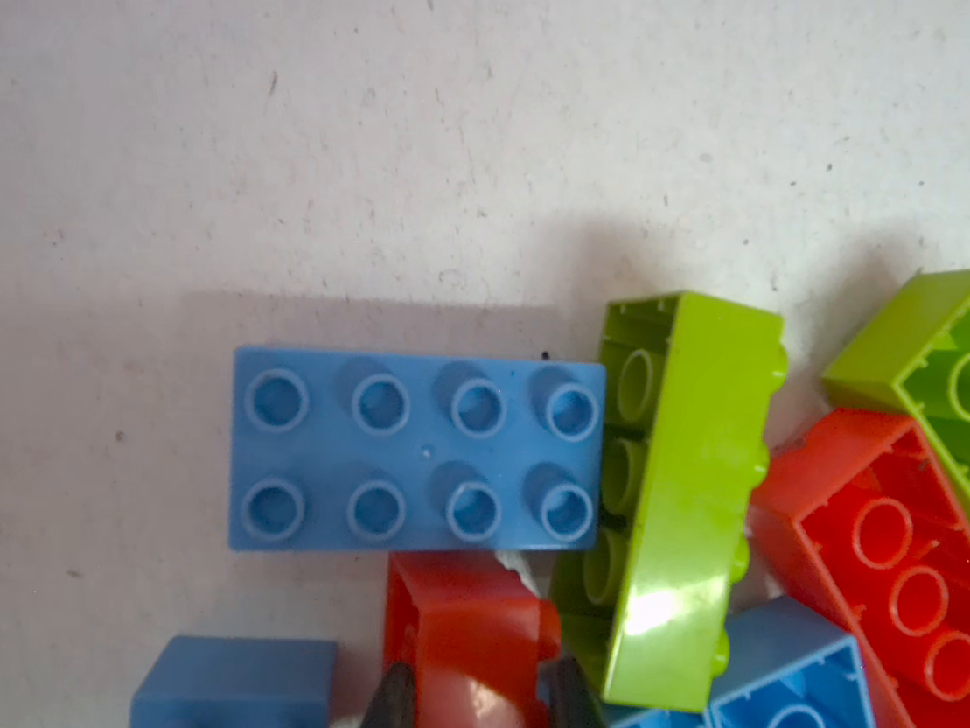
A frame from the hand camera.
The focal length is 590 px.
wondering how long the blue brick at (388, 451) is
Report lengths in m.
Answer: 0.062
In three-dimensional space, how far apart are the lime green lego at (948, 360) and the blue brick at (388, 451) (m)?
Answer: 0.112
In this picture, how far from the camera is the blue brick at (388, 451) (m)?
Answer: 0.097
